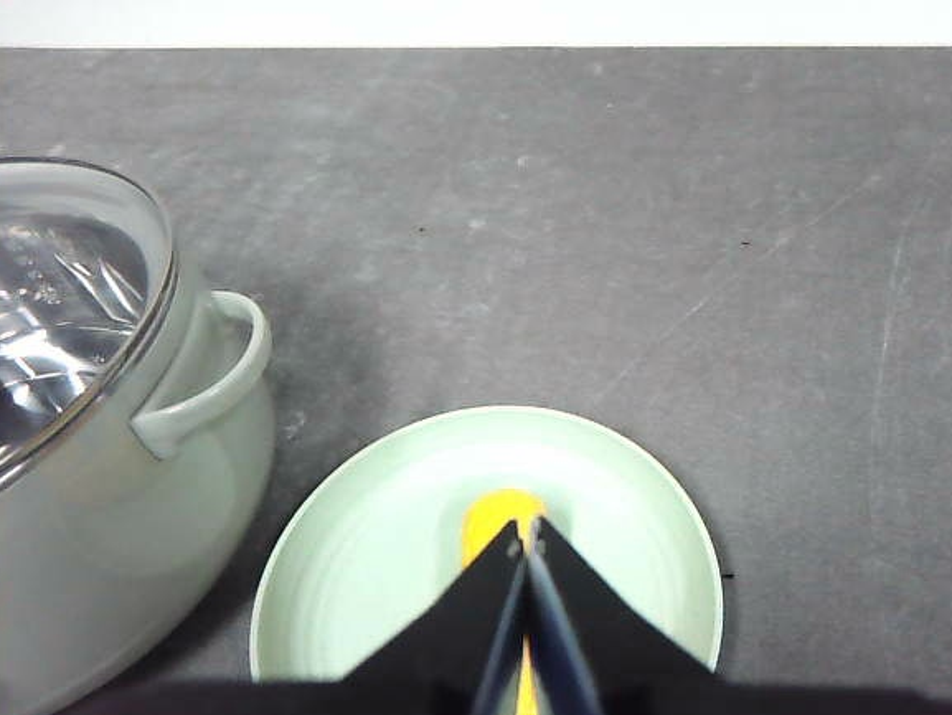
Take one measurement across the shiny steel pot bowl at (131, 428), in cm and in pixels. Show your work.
Actual span ≈ 21.1 cm
Edge pixels: (130, 182), (130, 662)
Span in the image = 662 - 182 = 480 px
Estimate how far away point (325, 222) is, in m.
0.56
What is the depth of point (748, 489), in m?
0.37
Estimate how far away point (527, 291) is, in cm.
48.3
